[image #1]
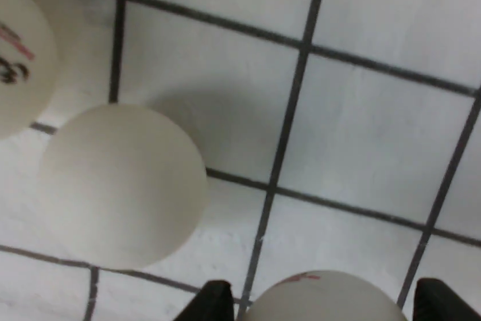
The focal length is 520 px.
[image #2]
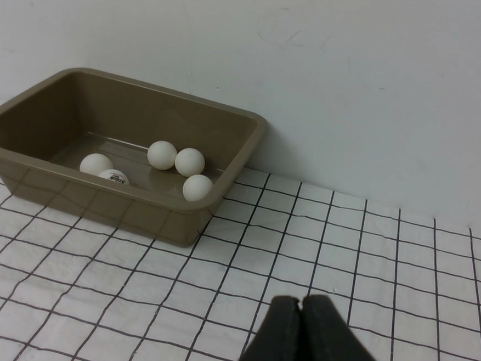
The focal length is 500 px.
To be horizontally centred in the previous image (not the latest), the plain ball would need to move right.
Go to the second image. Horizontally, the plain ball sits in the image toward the left.
